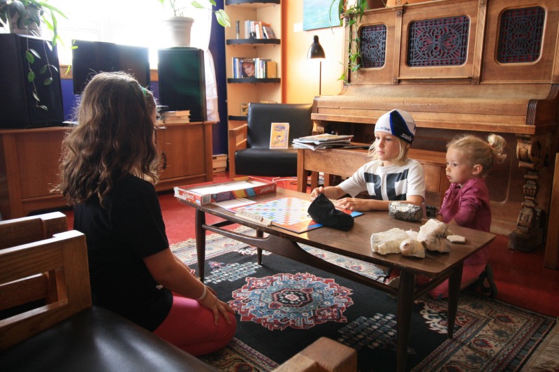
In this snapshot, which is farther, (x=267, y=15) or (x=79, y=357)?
(x=267, y=15)

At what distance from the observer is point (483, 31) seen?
9.12 feet

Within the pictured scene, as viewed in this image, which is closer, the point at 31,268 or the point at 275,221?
the point at 31,268

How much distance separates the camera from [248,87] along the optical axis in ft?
17.2

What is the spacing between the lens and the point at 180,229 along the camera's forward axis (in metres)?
2.94

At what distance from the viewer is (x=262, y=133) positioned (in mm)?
4152

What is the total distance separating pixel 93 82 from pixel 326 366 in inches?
38.2

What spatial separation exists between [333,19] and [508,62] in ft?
6.66

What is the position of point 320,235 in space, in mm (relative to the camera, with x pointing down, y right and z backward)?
(159, 132, -1398)

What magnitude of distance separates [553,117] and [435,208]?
2.77ft

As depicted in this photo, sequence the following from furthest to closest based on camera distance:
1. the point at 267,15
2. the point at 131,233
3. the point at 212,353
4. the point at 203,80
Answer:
1. the point at 267,15
2. the point at 203,80
3. the point at 212,353
4. the point at 131,233

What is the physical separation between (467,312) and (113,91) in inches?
62.0

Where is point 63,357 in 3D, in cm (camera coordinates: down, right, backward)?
(32, -40, -81)

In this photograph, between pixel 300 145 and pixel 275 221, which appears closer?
pixel 275 221

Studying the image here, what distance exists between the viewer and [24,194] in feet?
10.2

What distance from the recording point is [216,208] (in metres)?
1.72

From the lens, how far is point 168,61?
12.9ft

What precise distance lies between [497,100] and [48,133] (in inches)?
119

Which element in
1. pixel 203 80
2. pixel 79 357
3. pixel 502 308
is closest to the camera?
pixel 79 357

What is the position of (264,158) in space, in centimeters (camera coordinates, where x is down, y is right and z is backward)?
(-24, -13, -374)

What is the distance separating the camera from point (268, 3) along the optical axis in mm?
4871

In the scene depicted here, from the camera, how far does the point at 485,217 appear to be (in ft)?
6.21

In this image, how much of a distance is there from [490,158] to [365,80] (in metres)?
1.69
